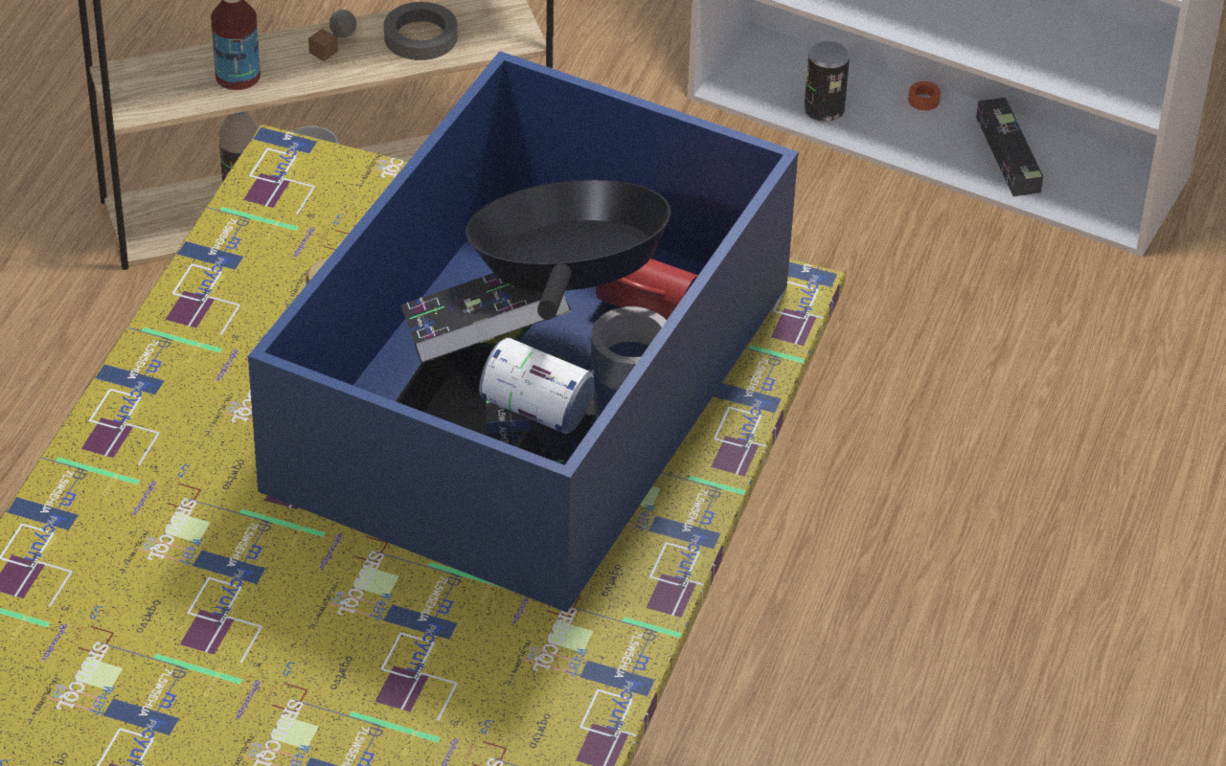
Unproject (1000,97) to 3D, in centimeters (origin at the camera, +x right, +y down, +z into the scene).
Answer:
(63.2, -46.6, 548.2)

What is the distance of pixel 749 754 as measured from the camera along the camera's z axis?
454.2cm

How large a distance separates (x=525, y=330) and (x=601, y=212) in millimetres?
188

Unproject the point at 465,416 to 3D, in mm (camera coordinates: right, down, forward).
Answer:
(-172, 38, 3901)

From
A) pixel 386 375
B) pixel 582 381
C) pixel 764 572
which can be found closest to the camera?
pixel 582 381

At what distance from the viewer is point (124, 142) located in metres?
5.40

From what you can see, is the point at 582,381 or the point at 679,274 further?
the point at 679,274

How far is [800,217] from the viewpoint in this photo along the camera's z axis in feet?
17.42

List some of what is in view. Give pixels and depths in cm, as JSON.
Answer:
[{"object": "can", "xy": [536, 385], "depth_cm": 370.1}, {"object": "pan", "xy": [569, 236], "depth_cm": 396.8}]

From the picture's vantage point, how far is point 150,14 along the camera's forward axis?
5629 mm

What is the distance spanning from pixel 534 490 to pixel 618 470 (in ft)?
0.47

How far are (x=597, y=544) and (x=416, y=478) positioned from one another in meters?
0.22

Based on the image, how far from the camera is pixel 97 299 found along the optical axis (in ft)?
16.86

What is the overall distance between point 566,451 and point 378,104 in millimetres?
1790

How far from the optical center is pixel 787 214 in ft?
13.24

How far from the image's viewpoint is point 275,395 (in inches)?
147.41

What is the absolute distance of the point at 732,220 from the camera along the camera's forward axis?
409.2cm
